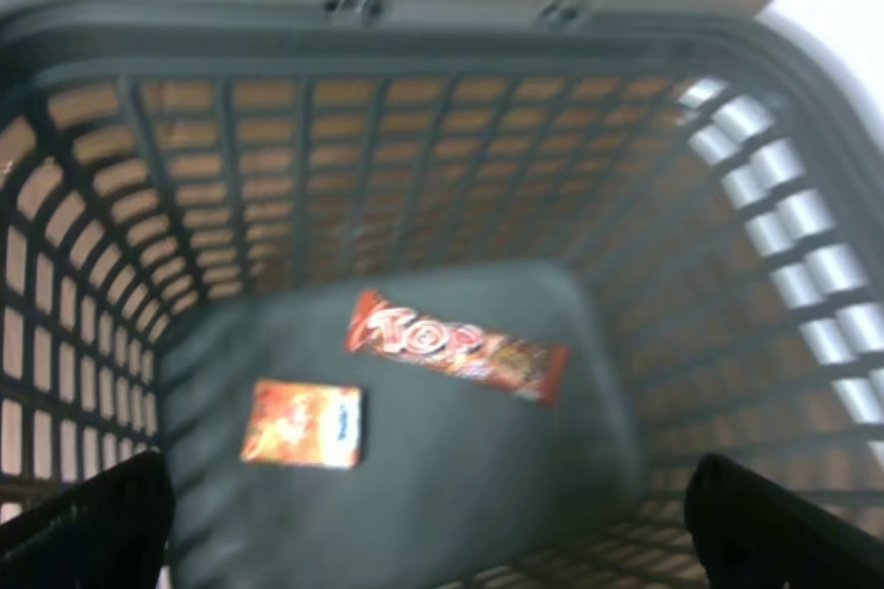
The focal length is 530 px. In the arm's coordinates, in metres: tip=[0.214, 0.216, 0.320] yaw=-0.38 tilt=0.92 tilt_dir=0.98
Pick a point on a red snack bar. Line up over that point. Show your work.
Red snack bar: at (516, 365)
Going straight down, the gripper lands at: (306, 524)
Offset right in the picture: about 0.153 m
Offset up in the picture: about 0.120 m
Picture right, in the arm's axes = (cos(yaw), sin(yaw)) = (cos(-0.38), sin(-0.38)) = (0.929, -0.371)
Picture up, in the arm's axes = (-sin(yaw), cos(yaw)) = (0.371, 0.929)
Move = offset right * picture right + offset up * picture up = 0.153 * (0.929, -0.371) + 0.120 * (0.371, 0.929) = (0.187, 0.055) m
New position = tip + move = (0.214, 0.216) + (0.187, 0.055) = (0.401, 0.271) m
Length of the move = sqrt(0.187^2 + 0.055^2) = 0.195 m
Lined up before the move (within 0.02 m)? 0.195 >= 0.02, so no
